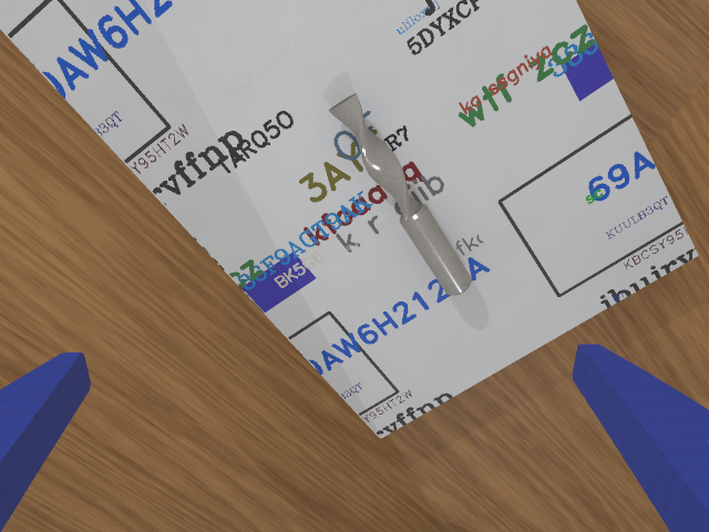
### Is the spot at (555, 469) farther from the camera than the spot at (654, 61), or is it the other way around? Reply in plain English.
That would be the spot at (555, 469).

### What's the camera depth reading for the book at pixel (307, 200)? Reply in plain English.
The camera is 21.0 centimetres from the book at pixel (307, 200).

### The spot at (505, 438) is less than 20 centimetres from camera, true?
no

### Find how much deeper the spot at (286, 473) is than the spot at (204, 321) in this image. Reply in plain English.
That's about 4.1 centimetres.

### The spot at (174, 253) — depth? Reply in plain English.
The camera is 23.3 centimetres from the spot at (174, 253).

